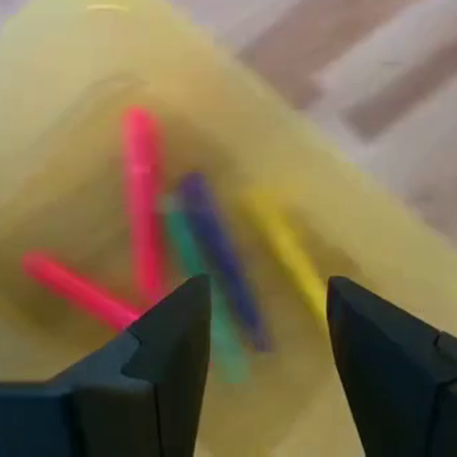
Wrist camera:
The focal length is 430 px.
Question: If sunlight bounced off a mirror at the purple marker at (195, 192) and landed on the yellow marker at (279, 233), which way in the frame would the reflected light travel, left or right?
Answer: right

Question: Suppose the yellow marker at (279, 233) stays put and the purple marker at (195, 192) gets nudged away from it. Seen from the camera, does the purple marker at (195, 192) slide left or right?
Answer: left

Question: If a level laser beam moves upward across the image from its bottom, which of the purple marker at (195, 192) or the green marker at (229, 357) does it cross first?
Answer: the green marker

